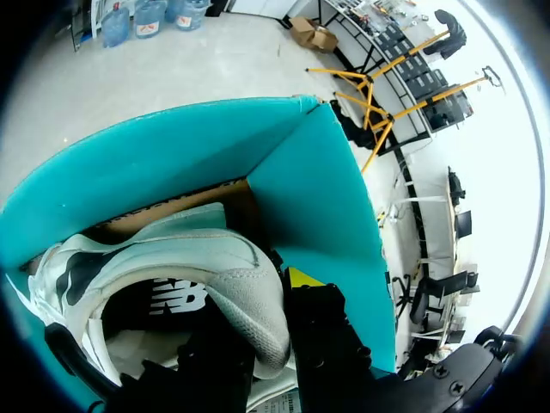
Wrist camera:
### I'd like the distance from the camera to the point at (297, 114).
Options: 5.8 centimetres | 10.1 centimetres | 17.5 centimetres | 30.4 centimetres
10.1 centimetres

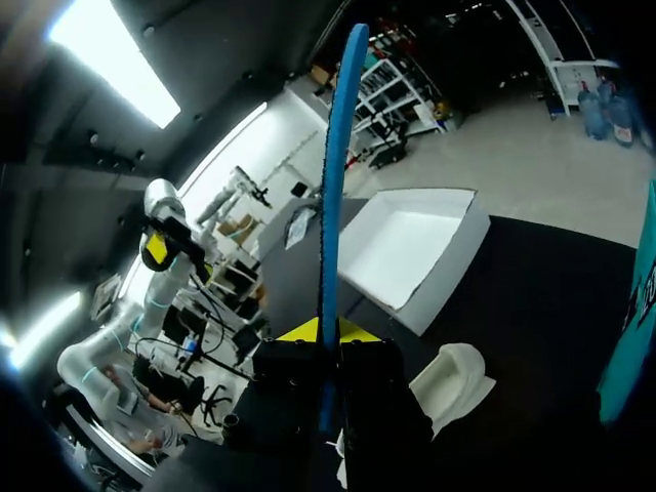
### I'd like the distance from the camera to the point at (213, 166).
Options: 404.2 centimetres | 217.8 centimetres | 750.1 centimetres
404.2 centimetres

